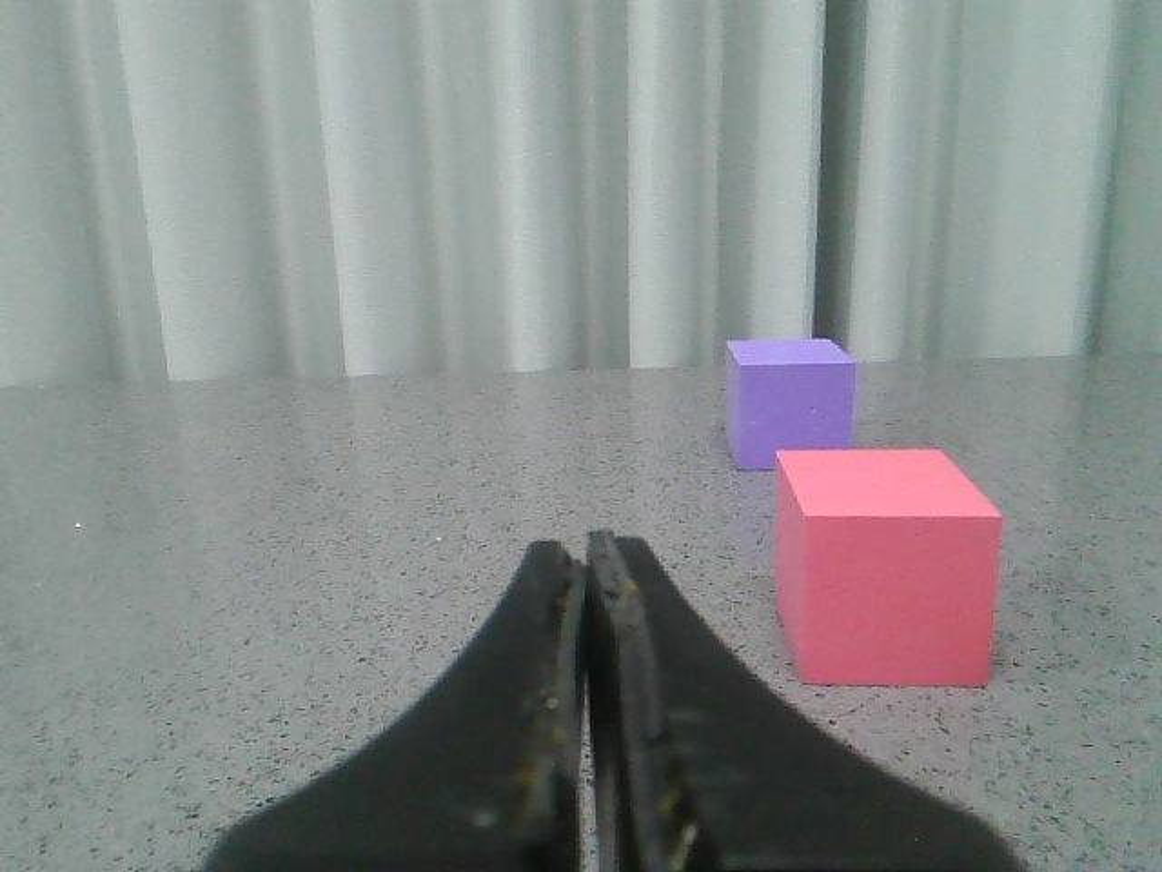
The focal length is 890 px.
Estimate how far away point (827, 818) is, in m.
0.060
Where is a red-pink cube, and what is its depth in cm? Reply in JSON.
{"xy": [885, 535], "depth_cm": 27.8}
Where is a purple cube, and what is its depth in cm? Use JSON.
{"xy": [788, 386], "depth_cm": 47.3}
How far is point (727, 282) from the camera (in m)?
0.721
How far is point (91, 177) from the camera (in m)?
0.707
